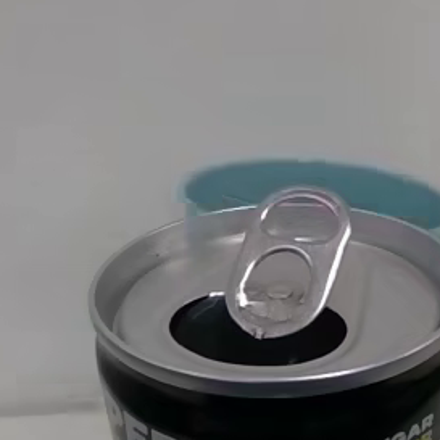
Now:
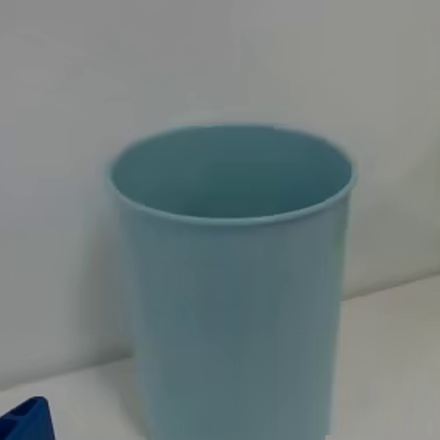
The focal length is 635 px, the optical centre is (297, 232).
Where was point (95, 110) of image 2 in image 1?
[198, 131]
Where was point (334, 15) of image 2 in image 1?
out of view
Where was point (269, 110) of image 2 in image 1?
[381, 159]
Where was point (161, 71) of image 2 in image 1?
[271, 101]
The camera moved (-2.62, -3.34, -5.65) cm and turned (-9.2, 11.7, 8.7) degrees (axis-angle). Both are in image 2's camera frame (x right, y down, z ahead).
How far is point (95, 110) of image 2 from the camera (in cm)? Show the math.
Match in image 1: (198, 131)
Lens distortion: small
With the camera's turn undone = (198, 131) rotated by (9.2, -11.7, -8.7) degrees = (28, 42)
Shift in y = 42 - 110 = -68 px
Pixels from centre = 42 - 232 = -190 px
Depth = (focal length × move down - pixels from centre × move ahead) / shift = (635 × (-3.34) - (-190) × (-5.65)) / (-68) = (-2120.9 - 1073.5) / (-68) = -3194.4 / (-68) = 47.0 cm
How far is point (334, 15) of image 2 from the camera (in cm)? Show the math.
Match in image 1: out of view, so can't triangulate
Estimated depth ≈ 52.1 cm
